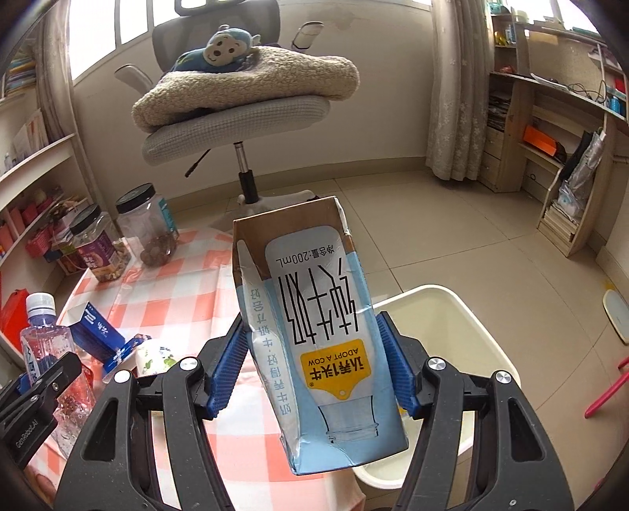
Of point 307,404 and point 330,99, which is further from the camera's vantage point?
point 330,99

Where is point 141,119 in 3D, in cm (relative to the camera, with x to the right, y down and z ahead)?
(-39.4, -31.3, 37.8)

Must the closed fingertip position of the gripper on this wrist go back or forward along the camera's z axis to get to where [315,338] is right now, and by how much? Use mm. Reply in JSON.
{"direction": "back", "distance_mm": 37}

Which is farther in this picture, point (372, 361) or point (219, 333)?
point (219, 333)

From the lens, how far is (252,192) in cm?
79.5

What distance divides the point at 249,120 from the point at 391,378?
1.663 feet

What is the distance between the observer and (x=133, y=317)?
33.3 centimetres

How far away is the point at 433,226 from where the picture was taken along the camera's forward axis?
89.0cm

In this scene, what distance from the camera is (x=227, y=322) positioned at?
317mm

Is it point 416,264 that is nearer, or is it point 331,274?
point 331,274

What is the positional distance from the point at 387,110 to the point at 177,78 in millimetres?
1096

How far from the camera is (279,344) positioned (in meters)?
0.09

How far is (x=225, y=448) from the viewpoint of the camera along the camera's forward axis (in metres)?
0.18

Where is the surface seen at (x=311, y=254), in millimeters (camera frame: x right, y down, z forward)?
(-1, -1, 101)

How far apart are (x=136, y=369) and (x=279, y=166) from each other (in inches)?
46.86

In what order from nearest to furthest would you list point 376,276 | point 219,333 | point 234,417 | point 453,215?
point 234,417 < point 219,333 < point 376,276 < point 453,215

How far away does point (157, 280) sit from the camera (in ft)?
1.31

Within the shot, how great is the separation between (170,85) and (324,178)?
102.4 centimetres

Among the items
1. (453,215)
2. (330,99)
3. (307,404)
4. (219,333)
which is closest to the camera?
(307,404)

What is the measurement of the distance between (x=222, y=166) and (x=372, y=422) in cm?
132.8

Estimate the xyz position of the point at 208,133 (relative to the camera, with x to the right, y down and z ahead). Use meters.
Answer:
(-0.216, -0.250, 0.413)

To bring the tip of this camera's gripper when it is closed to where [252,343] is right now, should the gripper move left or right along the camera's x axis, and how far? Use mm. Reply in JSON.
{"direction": "left", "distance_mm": 26}

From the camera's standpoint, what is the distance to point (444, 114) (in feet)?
3.00

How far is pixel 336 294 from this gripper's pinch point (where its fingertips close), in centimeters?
4.0

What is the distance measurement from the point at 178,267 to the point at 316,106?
456 mm

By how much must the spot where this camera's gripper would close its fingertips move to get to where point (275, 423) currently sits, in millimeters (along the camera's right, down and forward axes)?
(-42, 139, 81)

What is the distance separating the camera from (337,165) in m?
1.28
